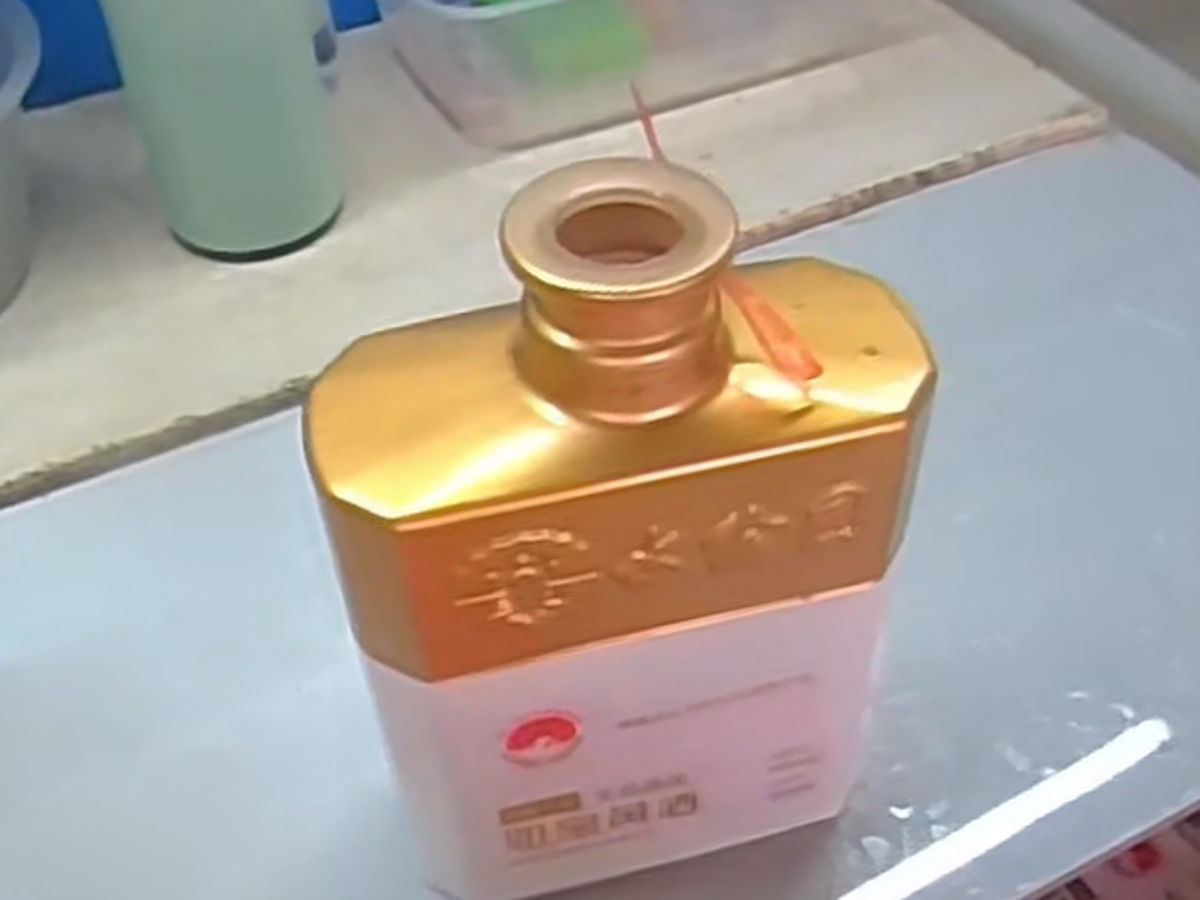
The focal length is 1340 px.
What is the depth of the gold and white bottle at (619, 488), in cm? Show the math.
Edge pixels: (601, 158), (601, 882)
Actual span ≈ 14.8 cm
Apparent span = 882 - 158 = 724 px
Distance = focal length · actual span / apparent span = 1340 · 14.8 / 724 = 27.4 cm
